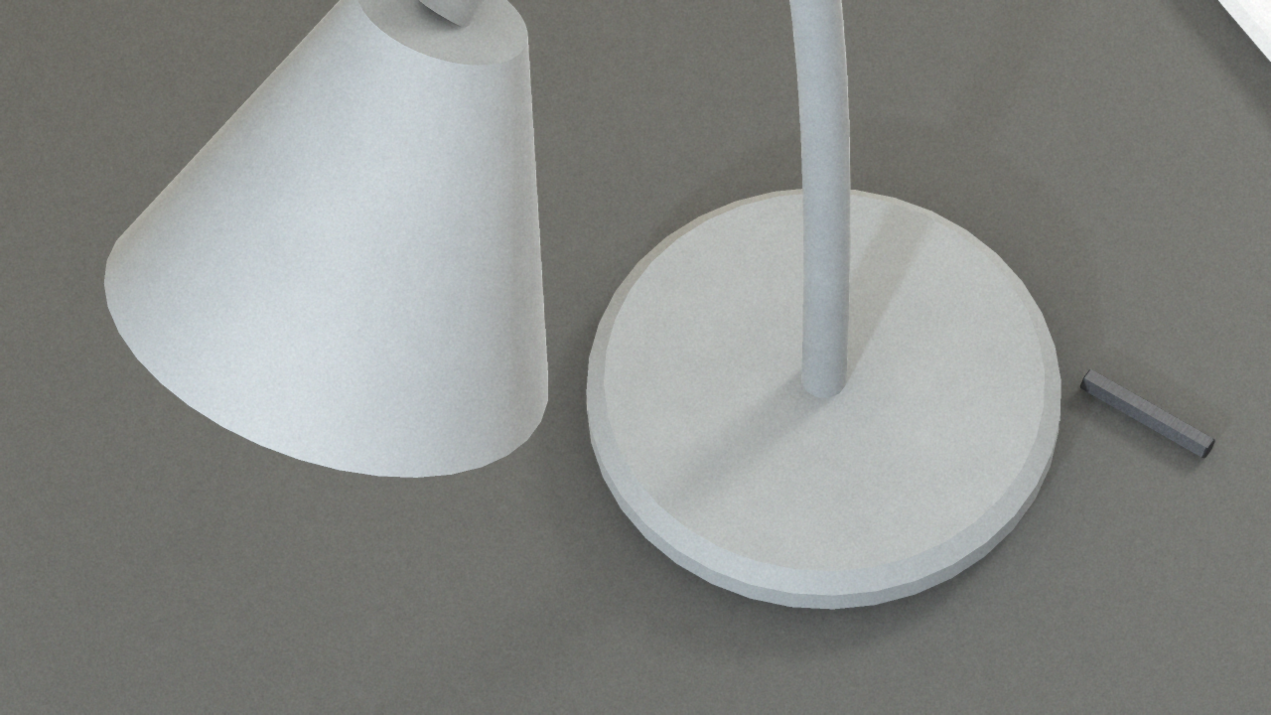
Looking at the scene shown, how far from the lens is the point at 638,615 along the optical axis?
1641 mm

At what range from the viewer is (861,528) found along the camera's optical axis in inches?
64.36

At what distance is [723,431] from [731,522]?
0.098ft

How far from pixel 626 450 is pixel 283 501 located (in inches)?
3.94

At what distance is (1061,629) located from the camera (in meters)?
1.638

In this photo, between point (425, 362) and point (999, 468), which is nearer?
point (425, 362)

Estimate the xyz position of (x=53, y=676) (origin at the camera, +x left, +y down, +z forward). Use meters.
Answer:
(0.164, 0.090, 1.632)

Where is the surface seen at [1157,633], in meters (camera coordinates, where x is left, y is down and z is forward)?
(-0.147, 0.078, 1.637)

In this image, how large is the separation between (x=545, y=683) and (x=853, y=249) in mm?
160

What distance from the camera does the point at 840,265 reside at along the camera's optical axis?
1596 millimetres

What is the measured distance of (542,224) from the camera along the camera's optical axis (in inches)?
67.29

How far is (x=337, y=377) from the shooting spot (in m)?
1.293

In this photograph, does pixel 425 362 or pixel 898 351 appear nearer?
pixel 425 362

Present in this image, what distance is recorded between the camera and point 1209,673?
1.631 m

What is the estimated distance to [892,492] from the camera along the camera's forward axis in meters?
1.641

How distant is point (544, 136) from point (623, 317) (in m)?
0.080

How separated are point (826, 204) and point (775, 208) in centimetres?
12.6

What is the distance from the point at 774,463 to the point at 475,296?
1.172 ft

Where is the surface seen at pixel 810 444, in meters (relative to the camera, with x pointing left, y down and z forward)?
(-0.050, 0.025, 1.649)

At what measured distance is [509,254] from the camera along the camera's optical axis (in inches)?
51.37
